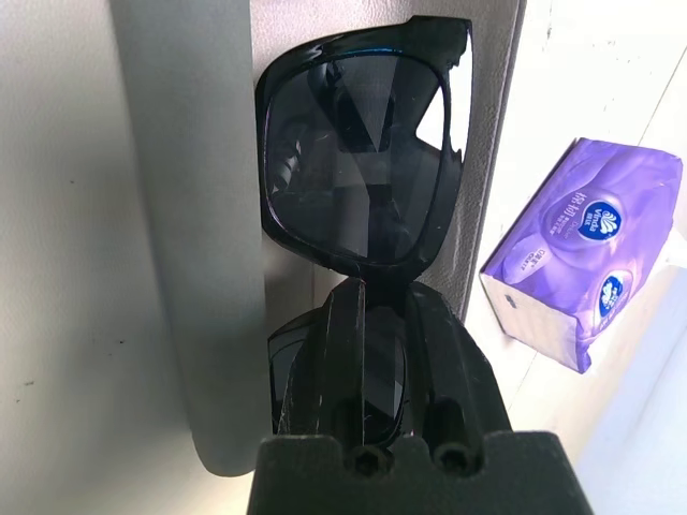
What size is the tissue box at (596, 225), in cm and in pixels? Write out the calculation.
Physical span: about 14.2 cm
Edge pixels: (521, 340), (646, 149)
Span in pixels = sqrt((646 - 521)^2 + (340 - 149)^2) = 228 px
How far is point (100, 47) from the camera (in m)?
0.091
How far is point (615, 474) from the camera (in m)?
0.918
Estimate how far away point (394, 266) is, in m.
0.121
